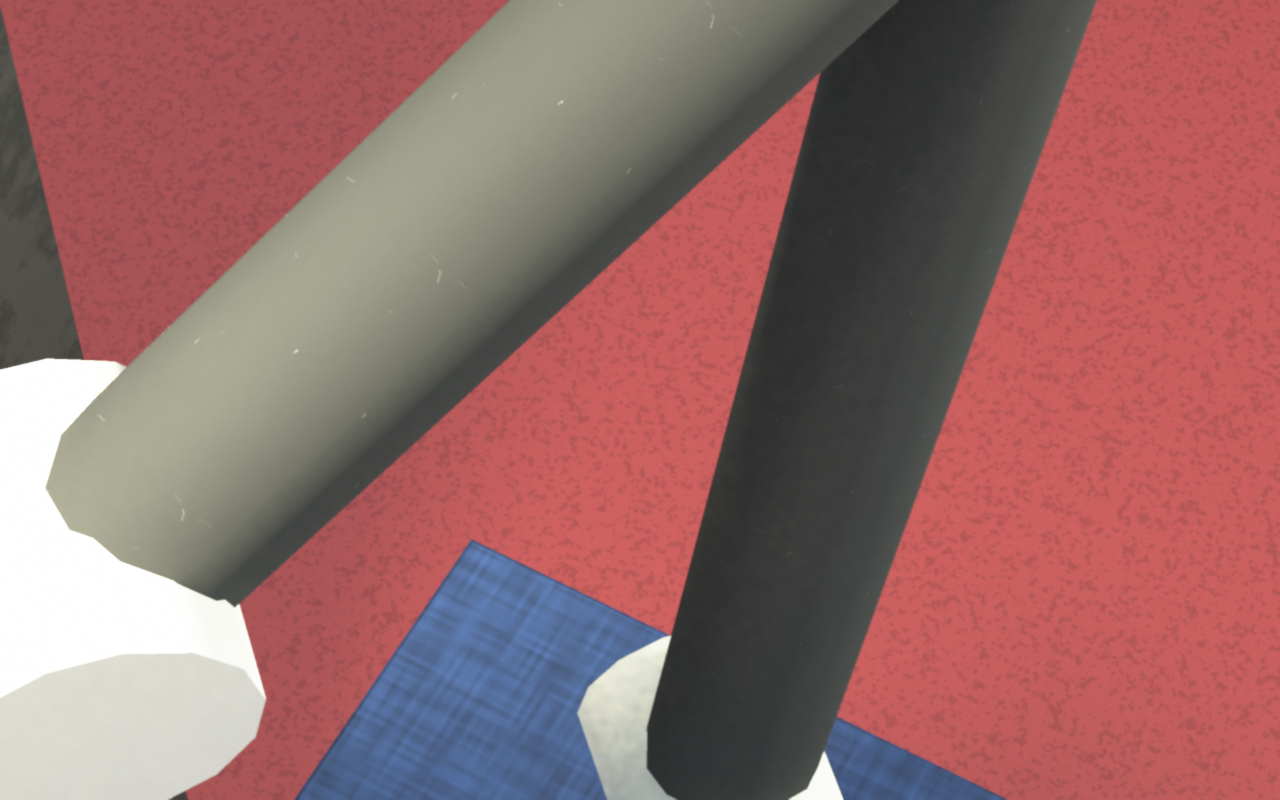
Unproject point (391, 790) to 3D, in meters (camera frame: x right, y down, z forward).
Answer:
(-0.096, 0.151, 1.192)

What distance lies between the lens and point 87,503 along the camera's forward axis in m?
0.687

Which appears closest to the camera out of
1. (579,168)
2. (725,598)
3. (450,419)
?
(579,168)

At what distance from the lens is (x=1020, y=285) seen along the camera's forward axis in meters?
2.461

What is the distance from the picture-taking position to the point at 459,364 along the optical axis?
26.61 inches

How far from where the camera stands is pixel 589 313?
243.9 centimetres

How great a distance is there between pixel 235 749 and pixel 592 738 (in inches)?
12.90

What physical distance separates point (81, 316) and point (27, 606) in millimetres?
1782

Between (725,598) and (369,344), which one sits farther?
(725,598)

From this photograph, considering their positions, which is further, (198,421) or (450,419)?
(450,419)

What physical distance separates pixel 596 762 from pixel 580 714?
19mm

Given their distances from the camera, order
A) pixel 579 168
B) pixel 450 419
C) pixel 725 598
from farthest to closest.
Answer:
pixel 450 419
pixel 725 598
pixel 579 168

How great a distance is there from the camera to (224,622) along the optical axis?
697mm

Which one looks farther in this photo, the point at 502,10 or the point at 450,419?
the point at 450,419

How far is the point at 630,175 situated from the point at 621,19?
34 millimetres

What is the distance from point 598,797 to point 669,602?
1.103 m

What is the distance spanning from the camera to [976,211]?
0.747 m

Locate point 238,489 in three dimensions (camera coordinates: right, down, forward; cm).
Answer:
(-8.9, 2.0, 68.0)

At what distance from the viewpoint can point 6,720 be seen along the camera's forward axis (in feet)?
2.227

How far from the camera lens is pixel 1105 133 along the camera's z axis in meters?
2.549

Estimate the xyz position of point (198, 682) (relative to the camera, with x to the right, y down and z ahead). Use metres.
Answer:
(-0.099, 0.063, 0.691)

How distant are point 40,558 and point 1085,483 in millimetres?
1740

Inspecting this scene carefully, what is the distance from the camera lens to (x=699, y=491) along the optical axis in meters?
2.348
